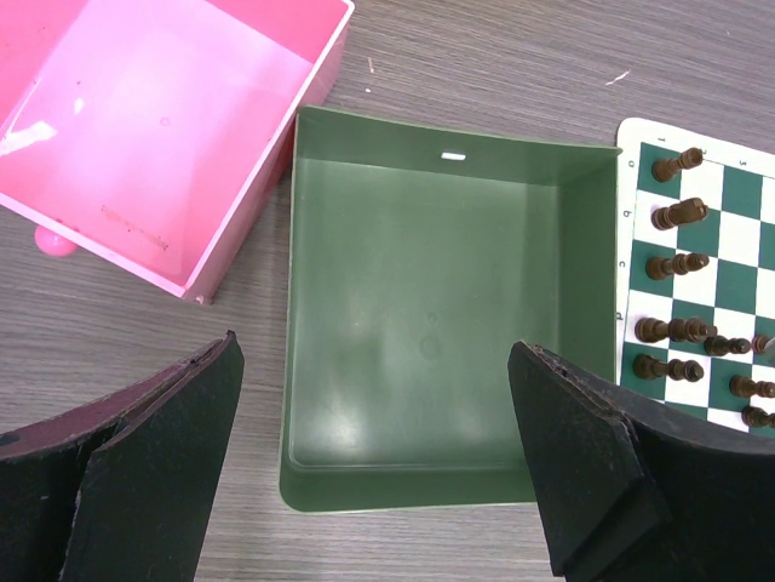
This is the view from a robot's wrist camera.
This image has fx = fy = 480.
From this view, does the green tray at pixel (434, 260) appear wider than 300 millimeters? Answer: no
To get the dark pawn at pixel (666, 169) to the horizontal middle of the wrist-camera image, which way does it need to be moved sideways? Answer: left
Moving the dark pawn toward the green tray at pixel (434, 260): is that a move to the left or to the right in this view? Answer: left
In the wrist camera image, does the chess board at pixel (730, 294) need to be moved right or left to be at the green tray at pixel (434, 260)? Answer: left
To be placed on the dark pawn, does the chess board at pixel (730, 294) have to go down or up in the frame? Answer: up
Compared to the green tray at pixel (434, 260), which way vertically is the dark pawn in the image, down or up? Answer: up
